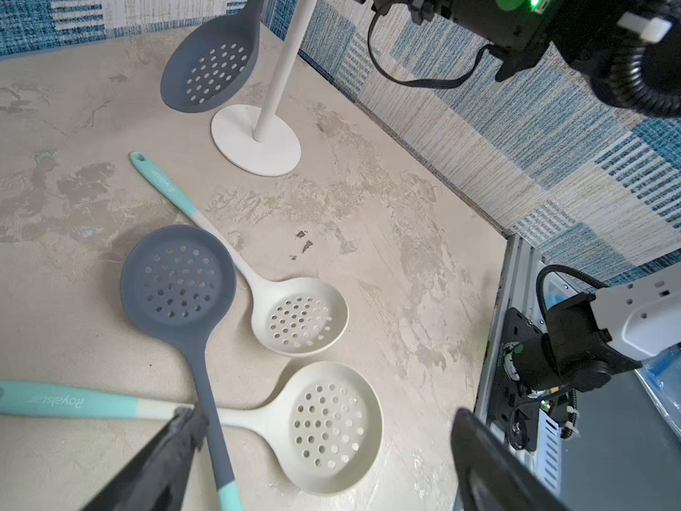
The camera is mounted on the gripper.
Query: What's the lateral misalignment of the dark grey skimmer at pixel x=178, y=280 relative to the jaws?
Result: Left 0.145 m
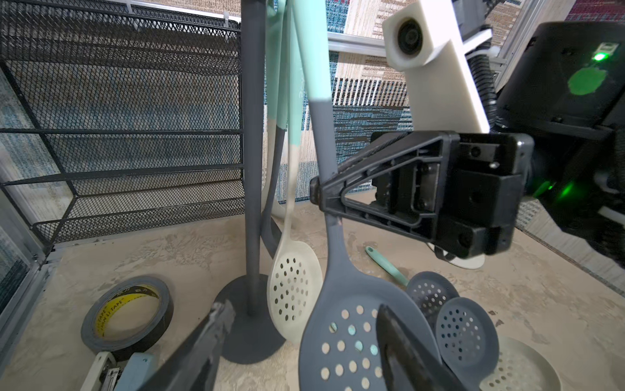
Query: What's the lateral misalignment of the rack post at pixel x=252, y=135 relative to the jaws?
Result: Left 0.047 m
